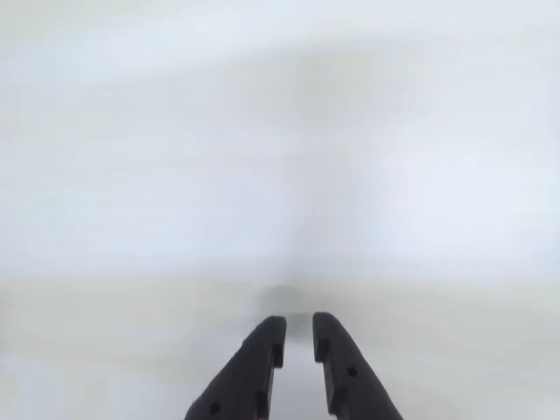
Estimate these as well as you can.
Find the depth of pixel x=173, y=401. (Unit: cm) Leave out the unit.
13.6
